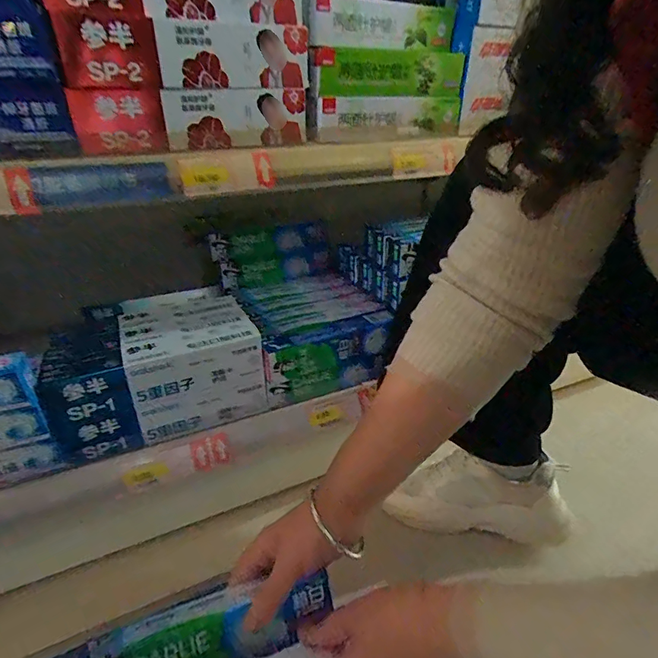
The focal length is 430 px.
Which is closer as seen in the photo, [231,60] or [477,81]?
[231,60]

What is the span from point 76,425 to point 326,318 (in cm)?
31.0

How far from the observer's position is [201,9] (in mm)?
393

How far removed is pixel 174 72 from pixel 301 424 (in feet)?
1.370

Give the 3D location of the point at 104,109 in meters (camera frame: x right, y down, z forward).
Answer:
(-0.192, -0.188, 0.371)

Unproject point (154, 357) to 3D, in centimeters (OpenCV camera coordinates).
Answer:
(-18.5, 3.0, 45.7)

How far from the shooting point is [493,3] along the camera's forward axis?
1.634 feet

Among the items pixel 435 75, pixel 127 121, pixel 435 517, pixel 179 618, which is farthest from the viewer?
pixel 435 517

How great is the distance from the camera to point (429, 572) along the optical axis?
0.554 meters

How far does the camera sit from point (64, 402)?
425mm

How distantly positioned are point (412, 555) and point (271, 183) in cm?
49.4

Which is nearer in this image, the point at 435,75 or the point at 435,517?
the point at 435,75

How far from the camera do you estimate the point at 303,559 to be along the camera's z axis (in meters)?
0.351

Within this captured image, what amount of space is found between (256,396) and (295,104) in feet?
1.089

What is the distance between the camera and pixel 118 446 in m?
0.473

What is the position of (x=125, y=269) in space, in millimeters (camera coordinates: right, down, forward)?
(-264, -77, 560)

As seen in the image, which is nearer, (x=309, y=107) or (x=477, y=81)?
(x=309, y=107)

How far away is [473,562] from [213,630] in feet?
1.177

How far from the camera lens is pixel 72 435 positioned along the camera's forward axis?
0.445m

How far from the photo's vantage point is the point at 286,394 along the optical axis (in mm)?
545

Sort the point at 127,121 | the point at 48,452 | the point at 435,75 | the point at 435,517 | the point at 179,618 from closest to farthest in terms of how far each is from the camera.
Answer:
the point at 179,618 < the point at 127,121 < the point at 48,452 < the point at 435,75 < the point at 435,517

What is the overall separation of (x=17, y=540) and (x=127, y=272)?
1.059 feet

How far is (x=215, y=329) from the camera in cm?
51.3
